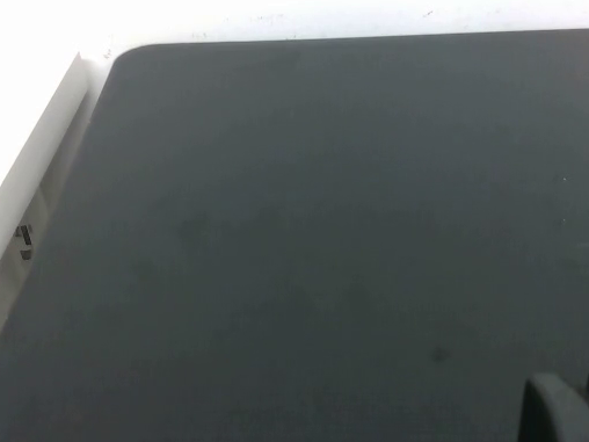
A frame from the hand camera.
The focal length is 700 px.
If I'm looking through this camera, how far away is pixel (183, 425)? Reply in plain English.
11.4 in or so.
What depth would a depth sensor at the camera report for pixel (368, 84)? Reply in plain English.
The camera is 20.3 in from pixel (368, 84).
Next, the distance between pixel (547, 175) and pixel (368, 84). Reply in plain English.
Roughly 6.2 in in a straight line.
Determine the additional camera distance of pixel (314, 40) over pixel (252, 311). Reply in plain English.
by 9.5 in
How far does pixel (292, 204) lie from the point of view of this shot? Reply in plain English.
About 15.9 in.
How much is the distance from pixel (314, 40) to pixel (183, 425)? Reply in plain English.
Looks like 14.9 in.
